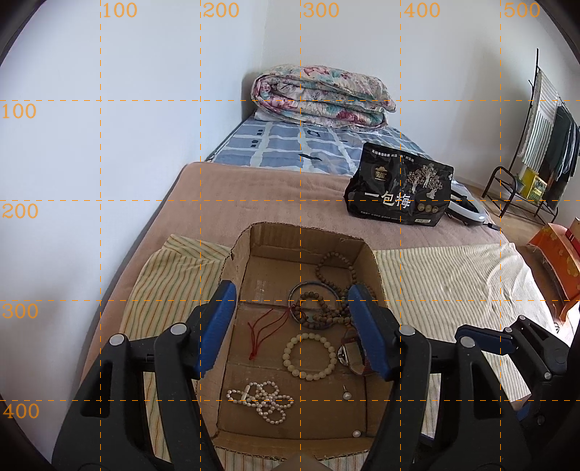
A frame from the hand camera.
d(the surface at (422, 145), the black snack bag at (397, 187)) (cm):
155.5
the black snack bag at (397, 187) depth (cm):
41.3
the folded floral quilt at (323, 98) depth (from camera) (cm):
97.0
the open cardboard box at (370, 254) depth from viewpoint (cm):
27.9
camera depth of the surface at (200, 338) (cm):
7.1
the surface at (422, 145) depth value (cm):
153.7
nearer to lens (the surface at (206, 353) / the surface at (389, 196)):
surface at (206, 353)
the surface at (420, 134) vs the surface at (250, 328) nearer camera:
surface at (250, 328)
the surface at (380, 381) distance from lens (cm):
17.5
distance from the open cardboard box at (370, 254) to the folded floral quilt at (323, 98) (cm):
97.2
